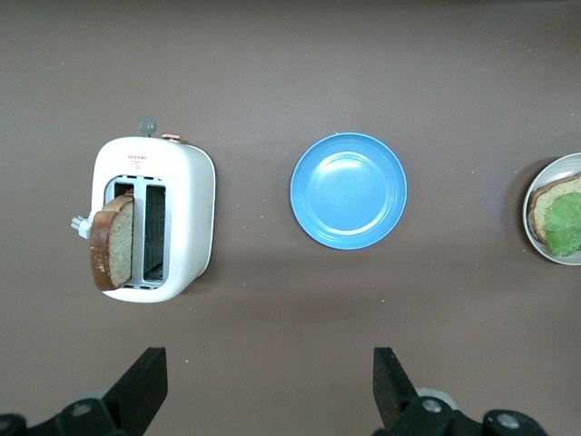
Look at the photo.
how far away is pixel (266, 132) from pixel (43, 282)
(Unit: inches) 19 inches
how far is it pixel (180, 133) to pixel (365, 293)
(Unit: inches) 17 inches
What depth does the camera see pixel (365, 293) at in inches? 25 inches
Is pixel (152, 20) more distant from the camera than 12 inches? yep
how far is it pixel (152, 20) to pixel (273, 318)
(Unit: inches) 22 inches
